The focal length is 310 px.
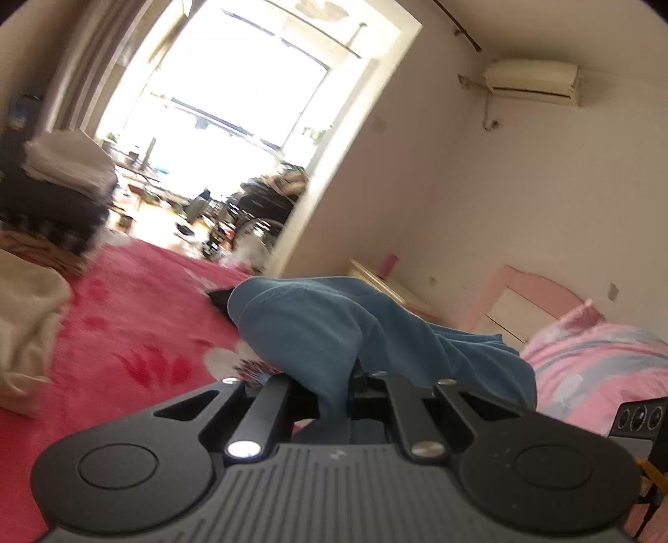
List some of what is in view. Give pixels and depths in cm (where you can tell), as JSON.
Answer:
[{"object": "pink striped quilt", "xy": [597, 368], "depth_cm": 58.9}, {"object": "red floral blanket", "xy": [138, 334], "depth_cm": 44.8}, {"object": "cream cloth", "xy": [29, 326]}]

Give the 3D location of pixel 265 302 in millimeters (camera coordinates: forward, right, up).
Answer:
(118, -26, -5)

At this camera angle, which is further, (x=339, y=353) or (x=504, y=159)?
(x=504, y=159)

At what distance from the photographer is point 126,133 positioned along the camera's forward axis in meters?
1.882

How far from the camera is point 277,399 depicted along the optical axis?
8.5 centimetres

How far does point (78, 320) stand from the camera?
0.376m

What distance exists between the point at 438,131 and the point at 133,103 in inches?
92.06

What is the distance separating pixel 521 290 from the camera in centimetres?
147.4

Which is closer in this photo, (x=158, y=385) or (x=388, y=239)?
(x=158, y=385)

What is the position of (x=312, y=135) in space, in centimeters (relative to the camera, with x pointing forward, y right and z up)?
(275.5, -20.8, 146.6)

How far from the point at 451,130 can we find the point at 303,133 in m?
1.565

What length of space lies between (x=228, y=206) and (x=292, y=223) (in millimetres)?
561

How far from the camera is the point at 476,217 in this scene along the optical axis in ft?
6.203

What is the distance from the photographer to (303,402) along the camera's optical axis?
0.097 m

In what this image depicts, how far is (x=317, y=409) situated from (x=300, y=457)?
0.038 metres

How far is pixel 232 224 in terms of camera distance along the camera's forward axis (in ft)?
7.413

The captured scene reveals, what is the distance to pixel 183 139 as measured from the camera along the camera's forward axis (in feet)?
8.687

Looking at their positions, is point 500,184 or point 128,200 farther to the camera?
point 128,200
